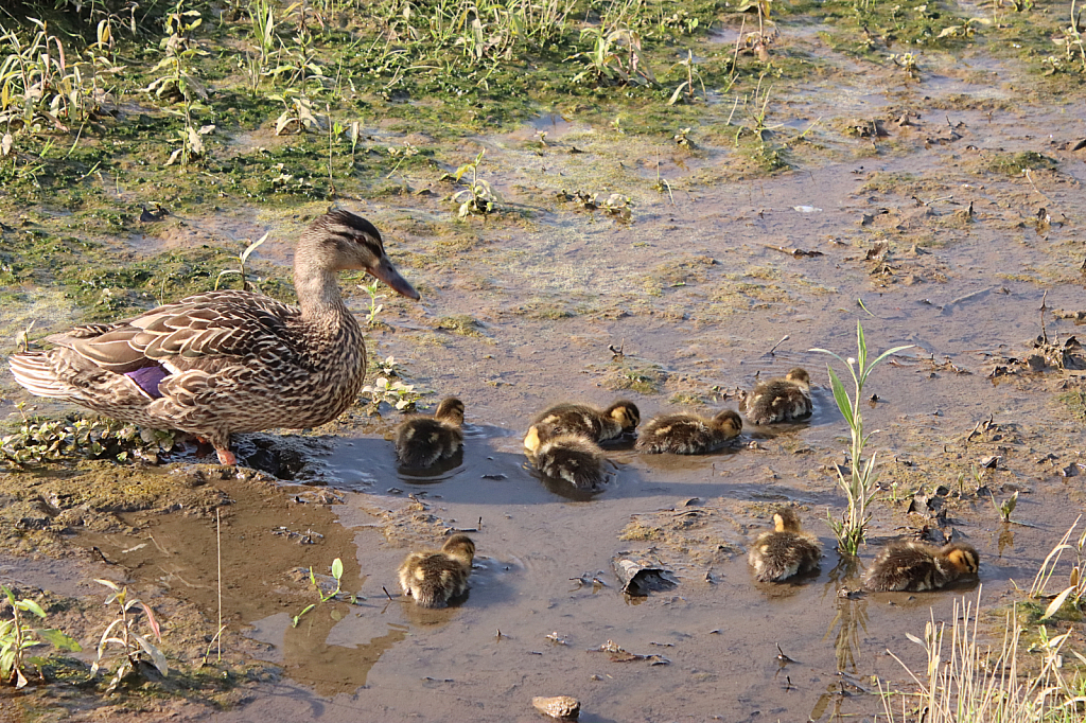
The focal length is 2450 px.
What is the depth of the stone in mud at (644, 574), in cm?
975.8
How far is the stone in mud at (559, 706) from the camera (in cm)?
821.1
